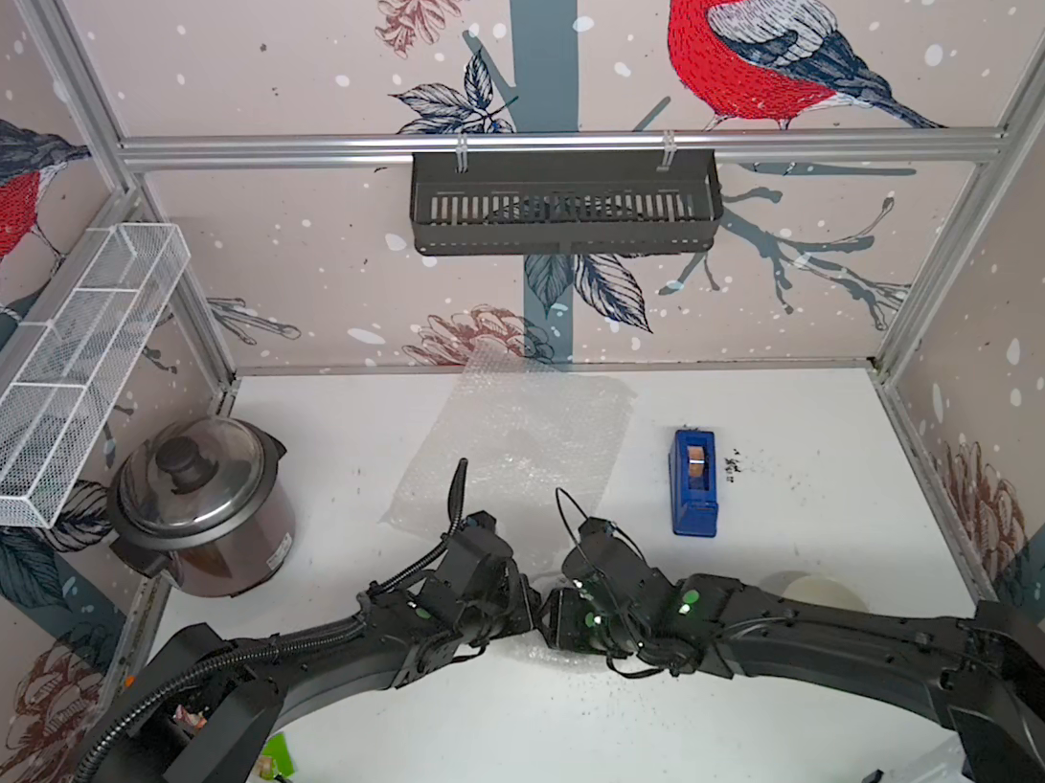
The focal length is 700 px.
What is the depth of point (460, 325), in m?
1.227
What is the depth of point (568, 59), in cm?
89.9
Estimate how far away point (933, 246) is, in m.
1.085
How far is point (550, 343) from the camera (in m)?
1.249
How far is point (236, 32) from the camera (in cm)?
86.9
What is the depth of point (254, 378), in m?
1.258
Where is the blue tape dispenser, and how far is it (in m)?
(692, 456), 1.025 m
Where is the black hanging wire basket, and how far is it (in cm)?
(486, 208), 108.6 cm
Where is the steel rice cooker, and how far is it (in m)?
(205, 499), 0.858 m
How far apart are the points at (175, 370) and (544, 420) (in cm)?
61.5
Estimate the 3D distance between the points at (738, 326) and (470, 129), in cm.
57.3
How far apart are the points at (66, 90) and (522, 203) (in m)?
0.611
